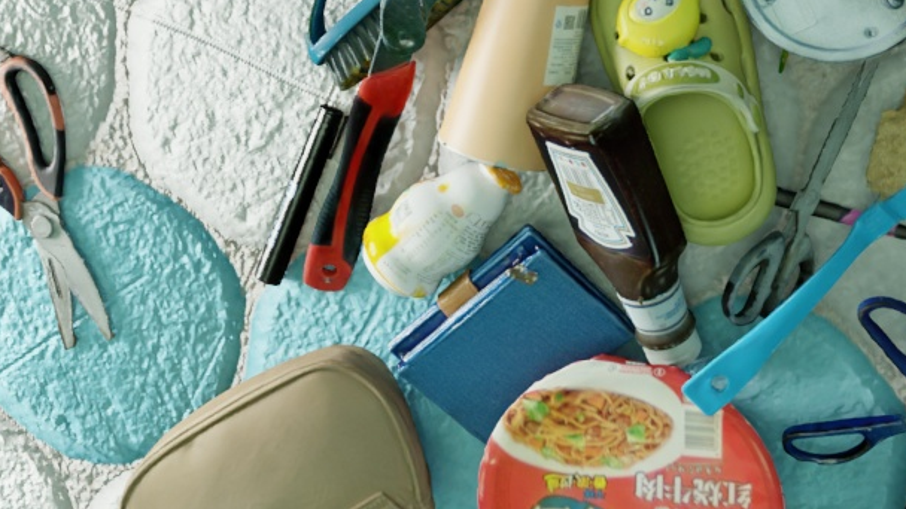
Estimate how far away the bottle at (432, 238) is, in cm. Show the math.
Edges: (377, 282), (504, 168)
True size across the view ≈ 11.0 cm
Size in pixels = sqrt((504 - 377)^2 + (282 - 168)^2) = 171 px
Focal length ≈ 1370 px
Depth = focal length * true size / size in pixels = 1370 * 11.0 / 171 = 88.1 cm
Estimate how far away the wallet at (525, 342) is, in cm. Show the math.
Edges: (430, 401), (586, 277)
True size across the view ≈ 13.0 cm
Size in pixels = sqrt((586 - 430)^2 + (401 - 277)^2) = 199 px
Depth = focal length * true size / size in pixels = 1370 * 13.0 / 199 = 89.5 cm
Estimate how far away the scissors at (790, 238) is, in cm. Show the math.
Edges: (880, 59), (723, 313)
True size across the view ≈ 17.7 cm
Size in pixels = sqrt((880 - 723)^2 + (313 - 59)^2) = 299 px
Depth = focal length * true size / size in pixels = 1370 * 17.7 / 299 = 81.1 cm
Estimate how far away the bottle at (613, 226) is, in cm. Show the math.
Edges: (569, 84), (687, 365)
True size across the view ≈ 18.3 cm
Size in pixels = sqrt((687 - 569)^2 + (365 - 84)^2) = 305 px
Depth = focal length * true size / size in pixels = 1370 * 18.3 / 305 = 82.2 cm
